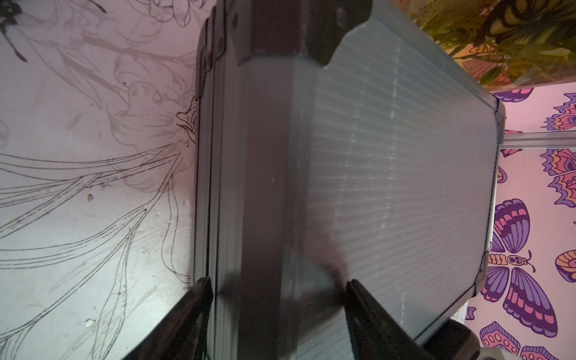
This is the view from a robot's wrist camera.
The estimated depth of the large grey case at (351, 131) from the camera is 8 cm.
The up/down offset of the large grey case from the tool axis, in the gripper's own frame, is 7 cm up.
In the left-right direction, the large grey case is displaced from the claw by 3 cm right.
